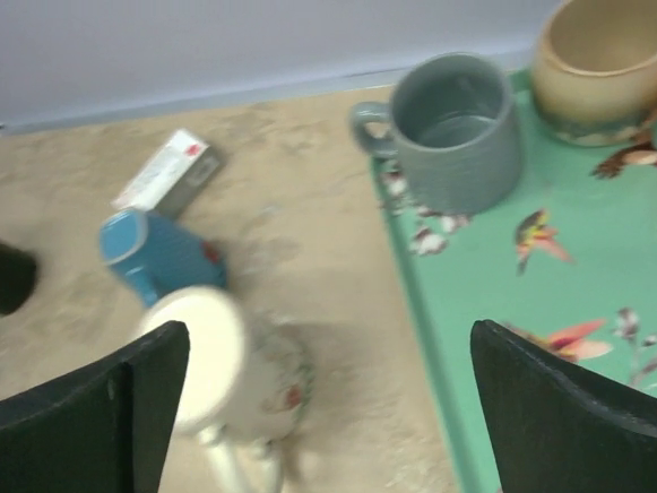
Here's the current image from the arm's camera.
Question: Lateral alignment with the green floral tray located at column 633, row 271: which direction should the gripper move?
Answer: Right

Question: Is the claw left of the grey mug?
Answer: Yes

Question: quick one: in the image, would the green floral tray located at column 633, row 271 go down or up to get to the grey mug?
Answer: Up

